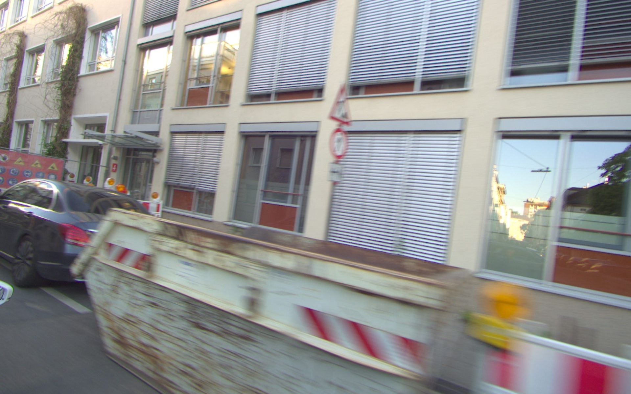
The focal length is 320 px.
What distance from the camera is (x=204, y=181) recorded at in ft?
31.2

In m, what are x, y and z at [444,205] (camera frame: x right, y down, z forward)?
(2.39, 0.00, 6.06)

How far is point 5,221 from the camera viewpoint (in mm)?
4728

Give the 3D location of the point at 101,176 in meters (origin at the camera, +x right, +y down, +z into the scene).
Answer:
(-8.36, -1.11, 12.58)

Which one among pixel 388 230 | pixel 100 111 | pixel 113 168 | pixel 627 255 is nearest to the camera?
pixel 627 255

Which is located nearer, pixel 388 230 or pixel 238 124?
pixel 388 230

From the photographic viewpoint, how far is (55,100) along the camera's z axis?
15.6m

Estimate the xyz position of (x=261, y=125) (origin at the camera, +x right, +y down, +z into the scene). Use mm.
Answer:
(-1468, -2031, 8514)

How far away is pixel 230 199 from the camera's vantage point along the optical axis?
893 cm

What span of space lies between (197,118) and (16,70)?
16.2m

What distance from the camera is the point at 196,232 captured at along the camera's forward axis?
9.42 m

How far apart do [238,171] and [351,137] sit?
140 inches

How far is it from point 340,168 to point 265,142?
4.66 m

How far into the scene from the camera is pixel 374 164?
684 cm

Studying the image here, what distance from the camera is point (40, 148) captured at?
1599 centimetres

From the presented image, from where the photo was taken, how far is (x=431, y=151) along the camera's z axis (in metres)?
6.26

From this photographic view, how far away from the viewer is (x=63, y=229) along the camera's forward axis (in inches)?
159

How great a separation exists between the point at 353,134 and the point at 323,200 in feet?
5.09

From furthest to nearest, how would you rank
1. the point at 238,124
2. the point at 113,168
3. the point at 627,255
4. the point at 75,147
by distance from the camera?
1. the point at 75,147
2. the point at 113,168
3. the point at 238,124
4. the point at 627,255

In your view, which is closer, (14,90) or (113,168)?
(113,168)

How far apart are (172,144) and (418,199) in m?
8.08

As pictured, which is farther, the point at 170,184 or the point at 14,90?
the point at 14,90

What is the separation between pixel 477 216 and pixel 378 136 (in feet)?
8.22
